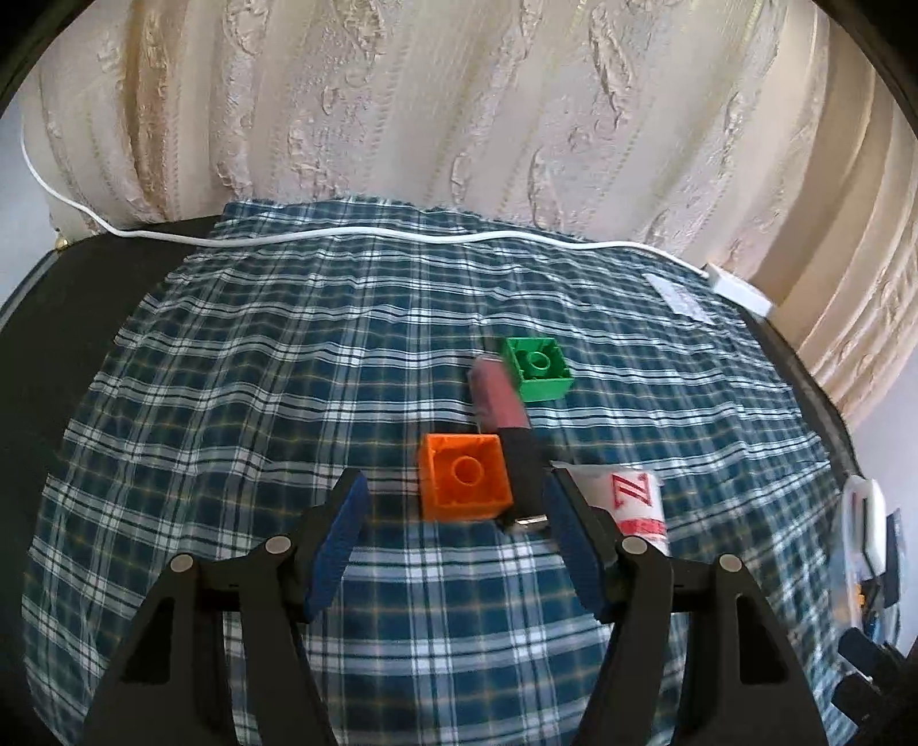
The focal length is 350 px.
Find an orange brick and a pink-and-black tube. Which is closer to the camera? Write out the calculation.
Orange brick: at (465, 476), depth: about 13.6 cm
Pink-and-black tube: at (508, 422), depth: about 16.2 cm
Comparison: 13.6 < 16.2
Answer: orange brick
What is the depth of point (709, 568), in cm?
6.0
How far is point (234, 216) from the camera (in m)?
0.286
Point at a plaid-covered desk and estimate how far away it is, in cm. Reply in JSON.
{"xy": [229, 373], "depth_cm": 16.5}
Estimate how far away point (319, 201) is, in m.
0.326
